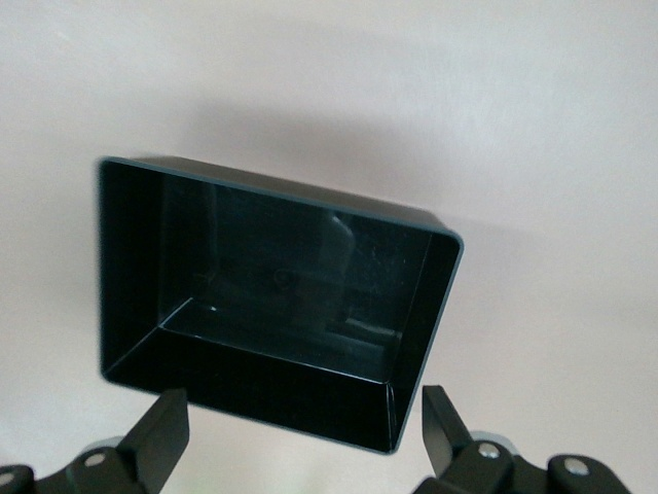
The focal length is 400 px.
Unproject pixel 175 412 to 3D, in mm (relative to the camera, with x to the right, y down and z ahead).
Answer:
(-54, 57, 138)

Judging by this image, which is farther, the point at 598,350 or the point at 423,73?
the point at 598,350

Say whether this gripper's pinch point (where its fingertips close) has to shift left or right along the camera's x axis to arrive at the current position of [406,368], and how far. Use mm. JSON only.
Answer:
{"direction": "right", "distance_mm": 88}

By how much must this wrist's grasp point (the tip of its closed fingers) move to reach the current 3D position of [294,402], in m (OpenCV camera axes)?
(-0.030, 0.109, 0.271)

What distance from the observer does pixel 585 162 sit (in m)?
0.38

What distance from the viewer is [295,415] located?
420 mm

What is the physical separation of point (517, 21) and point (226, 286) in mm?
405

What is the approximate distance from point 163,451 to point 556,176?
1.318ft

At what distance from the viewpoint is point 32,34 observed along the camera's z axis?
41.8cm

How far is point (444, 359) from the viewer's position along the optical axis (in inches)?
18.42

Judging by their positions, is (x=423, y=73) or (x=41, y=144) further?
(x=41, y=144)

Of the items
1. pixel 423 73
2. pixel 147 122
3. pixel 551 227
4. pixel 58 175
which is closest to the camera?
pixel 423 73

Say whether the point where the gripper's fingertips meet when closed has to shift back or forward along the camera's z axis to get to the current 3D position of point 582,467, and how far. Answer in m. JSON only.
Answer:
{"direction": "back", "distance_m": 0.071}

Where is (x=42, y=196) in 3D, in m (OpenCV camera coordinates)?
(-0.350, -0.064, 0.477)

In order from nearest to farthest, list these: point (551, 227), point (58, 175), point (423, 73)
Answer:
point (423, 73) < point (551, 227) < point (58, 175)

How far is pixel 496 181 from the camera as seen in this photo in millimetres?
397

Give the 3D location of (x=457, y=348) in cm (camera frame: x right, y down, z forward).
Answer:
(14.5, 11.6, 46.0)

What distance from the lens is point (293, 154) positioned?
418 millimetres

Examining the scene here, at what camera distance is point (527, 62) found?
1.183ft

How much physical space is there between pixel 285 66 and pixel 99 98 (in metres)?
0.21

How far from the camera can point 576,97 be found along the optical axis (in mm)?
363

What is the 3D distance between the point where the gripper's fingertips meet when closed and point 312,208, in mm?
287

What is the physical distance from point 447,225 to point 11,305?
1.899 feet

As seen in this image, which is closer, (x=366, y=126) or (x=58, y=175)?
(x=366, y=126)

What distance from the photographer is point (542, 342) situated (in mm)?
442

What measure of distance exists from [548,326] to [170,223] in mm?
444

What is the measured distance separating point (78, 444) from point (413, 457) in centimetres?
50.2
